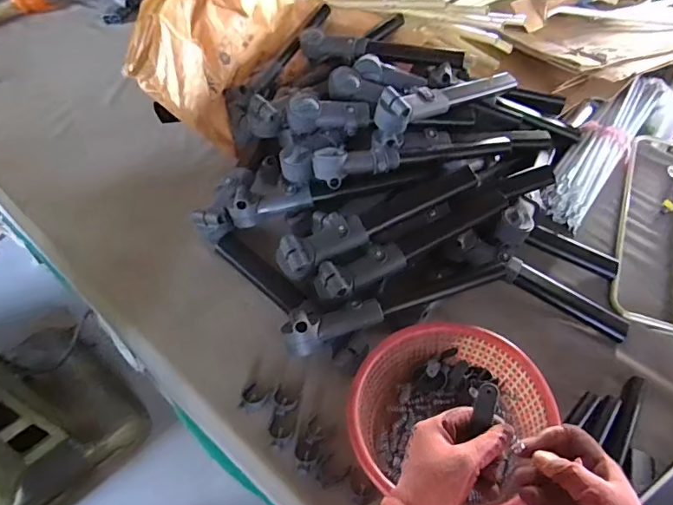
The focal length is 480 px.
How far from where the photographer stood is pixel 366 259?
85.5cm

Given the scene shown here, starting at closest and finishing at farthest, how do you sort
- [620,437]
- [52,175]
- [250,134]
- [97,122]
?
[620,437]
[250,134]
[52,175]
[97,122]

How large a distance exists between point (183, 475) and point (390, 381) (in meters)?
0.95

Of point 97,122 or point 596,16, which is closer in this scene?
point 97,122

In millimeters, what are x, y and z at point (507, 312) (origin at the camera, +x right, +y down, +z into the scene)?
(328, 116, 873)

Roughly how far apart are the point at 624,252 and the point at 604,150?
0.953ft

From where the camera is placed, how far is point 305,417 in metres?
0.75

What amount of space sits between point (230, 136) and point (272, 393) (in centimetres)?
62.5

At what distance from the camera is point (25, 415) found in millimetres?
1228

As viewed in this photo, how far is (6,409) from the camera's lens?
115.2 centimetres

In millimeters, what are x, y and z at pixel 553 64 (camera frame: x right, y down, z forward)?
(594, -506, 1285)

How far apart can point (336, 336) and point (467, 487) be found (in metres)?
0.42

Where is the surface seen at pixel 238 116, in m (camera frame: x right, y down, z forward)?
(-0.210, -0.297, 1.143)

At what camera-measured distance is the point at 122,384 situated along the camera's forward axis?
5.319ft

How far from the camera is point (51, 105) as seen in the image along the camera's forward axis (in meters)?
1.37

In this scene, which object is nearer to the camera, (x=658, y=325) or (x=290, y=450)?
(x=290, y=450)

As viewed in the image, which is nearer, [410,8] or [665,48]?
[410,8]

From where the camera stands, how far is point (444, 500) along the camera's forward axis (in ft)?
1.20

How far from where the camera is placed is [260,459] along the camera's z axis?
0.73m

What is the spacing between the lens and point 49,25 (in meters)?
1.57

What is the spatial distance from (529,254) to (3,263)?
191.3 centimetres

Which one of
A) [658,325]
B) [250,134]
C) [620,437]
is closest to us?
[620,437]

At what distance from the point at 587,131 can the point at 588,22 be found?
2.086 ft
